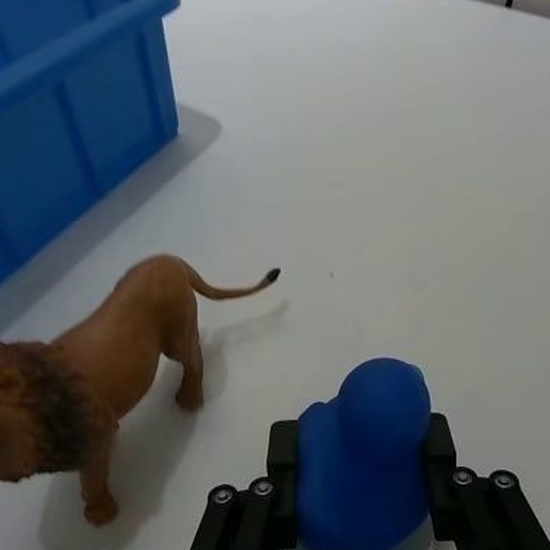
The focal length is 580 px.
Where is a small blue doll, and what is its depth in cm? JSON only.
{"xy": [367, 445], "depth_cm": 15.0}
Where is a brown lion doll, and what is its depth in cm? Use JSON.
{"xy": [54, 398], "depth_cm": 13.2}
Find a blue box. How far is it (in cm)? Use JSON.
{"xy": [10, 114], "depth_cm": 19.5}
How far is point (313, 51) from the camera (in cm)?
35.6
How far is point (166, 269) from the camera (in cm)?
16.7
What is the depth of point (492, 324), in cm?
22.6
